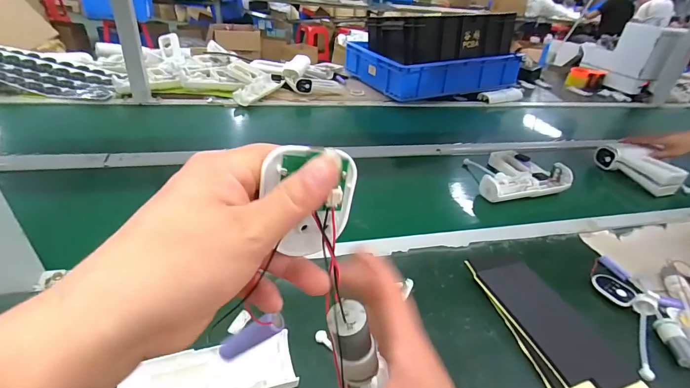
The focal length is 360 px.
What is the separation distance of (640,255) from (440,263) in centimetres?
36.6

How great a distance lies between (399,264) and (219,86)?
0.88 meters

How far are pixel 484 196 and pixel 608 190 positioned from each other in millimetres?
383

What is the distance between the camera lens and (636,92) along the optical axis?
1.45 meters

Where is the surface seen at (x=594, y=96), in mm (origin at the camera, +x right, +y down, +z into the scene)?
(1116, -436, 1590)

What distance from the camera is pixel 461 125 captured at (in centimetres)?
135.5

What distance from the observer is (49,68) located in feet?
3.59

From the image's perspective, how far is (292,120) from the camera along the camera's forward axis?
3.940 feet

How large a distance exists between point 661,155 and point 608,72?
0.83 meters

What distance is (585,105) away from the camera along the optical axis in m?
1.64

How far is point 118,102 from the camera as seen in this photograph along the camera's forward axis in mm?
1021

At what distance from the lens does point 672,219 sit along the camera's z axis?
2.467ft

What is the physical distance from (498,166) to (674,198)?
39.3 centimetres

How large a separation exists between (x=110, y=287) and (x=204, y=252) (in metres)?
0.03

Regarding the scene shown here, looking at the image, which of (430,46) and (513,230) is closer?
(513,230)

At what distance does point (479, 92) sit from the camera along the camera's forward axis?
1338 mm

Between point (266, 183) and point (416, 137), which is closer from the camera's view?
point (266, 183)

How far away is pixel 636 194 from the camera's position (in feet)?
2.85

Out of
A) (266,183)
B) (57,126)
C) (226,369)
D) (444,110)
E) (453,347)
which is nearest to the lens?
(266,183)

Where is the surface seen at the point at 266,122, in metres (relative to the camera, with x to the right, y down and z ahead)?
(-0.256, -0.235, 1.165)

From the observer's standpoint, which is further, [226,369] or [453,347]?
[453,347]

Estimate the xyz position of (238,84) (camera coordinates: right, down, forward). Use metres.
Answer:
(-0.341, -0.352, 1.139)

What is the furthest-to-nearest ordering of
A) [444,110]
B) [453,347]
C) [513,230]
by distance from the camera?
[444,110]
[513,230]
[453,347]
